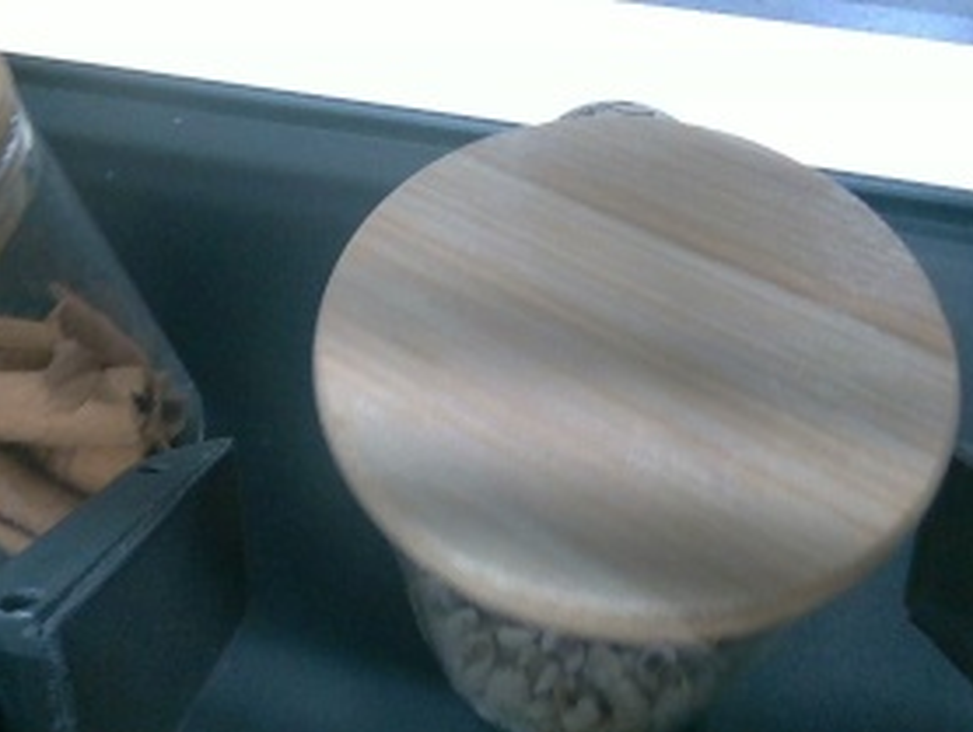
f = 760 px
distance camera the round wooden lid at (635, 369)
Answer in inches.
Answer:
Roughly 3.0 in from the viewpoint.
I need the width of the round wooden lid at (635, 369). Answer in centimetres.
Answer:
roughly 6.4 cm
